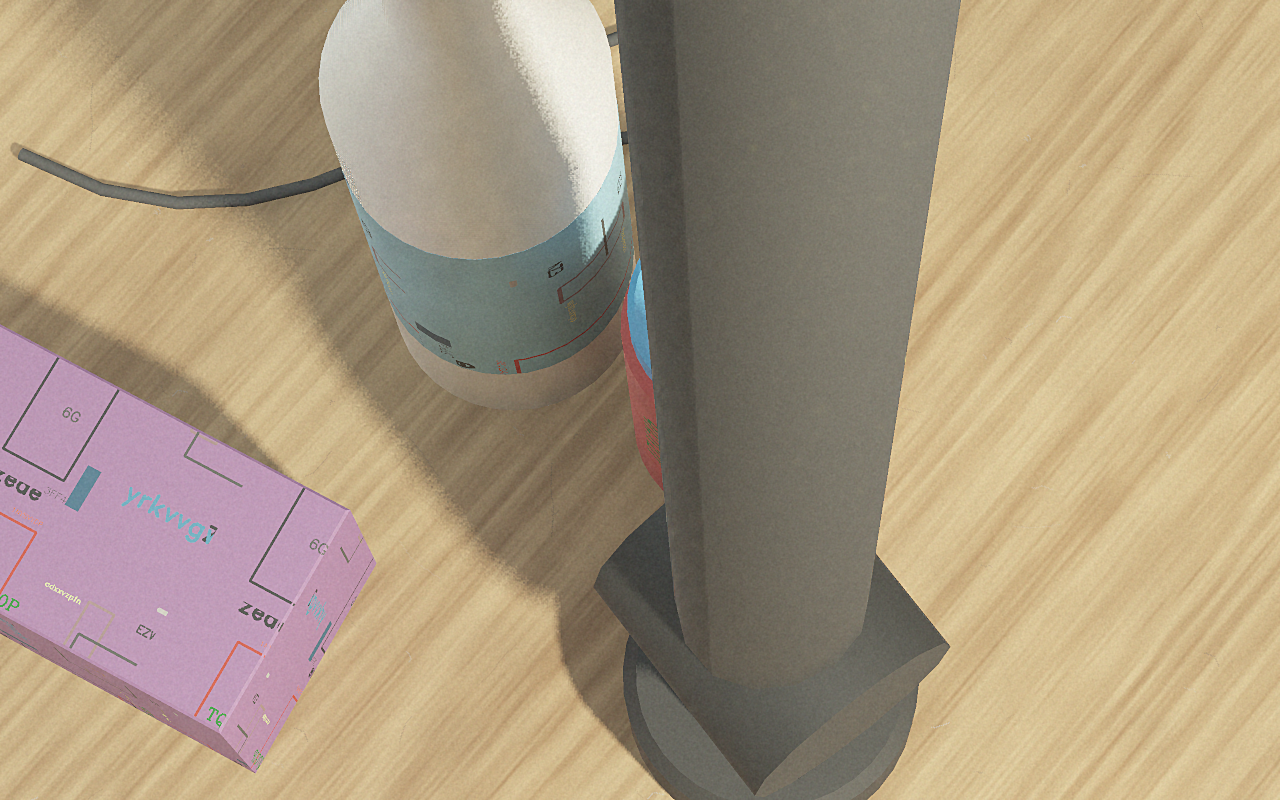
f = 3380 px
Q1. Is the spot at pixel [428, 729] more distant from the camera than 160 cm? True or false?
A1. false

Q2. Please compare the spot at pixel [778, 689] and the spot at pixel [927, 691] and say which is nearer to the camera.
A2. spot at pixel [778, 689]

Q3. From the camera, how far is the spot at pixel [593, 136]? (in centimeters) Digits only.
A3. 86.4

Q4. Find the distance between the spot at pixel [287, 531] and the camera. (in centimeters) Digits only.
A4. 96.0

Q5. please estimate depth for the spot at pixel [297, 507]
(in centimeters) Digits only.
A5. 96.2

